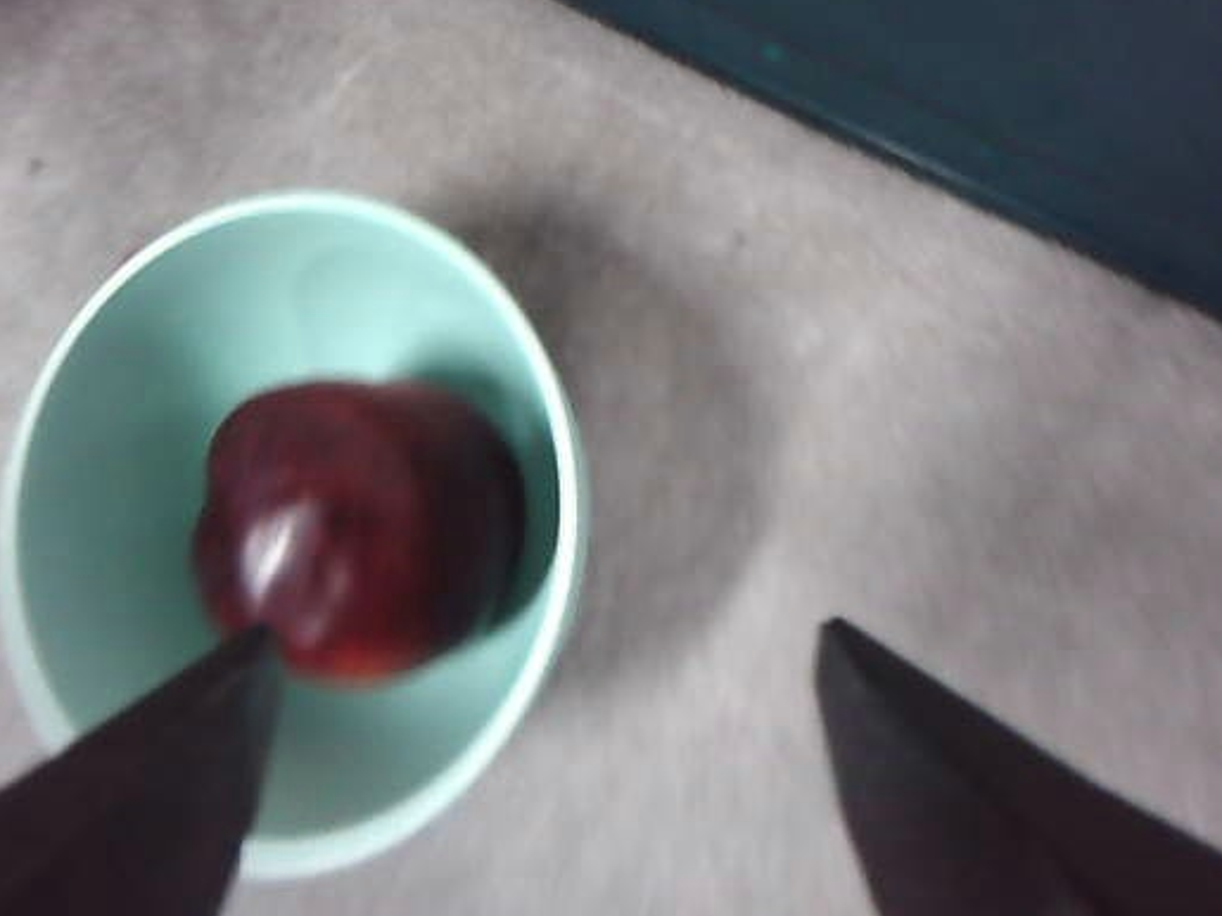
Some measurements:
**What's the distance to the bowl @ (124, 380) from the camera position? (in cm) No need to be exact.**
23

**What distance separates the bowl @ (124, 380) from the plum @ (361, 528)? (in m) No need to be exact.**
0.07

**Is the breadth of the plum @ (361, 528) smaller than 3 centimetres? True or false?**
False

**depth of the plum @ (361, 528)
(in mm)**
192

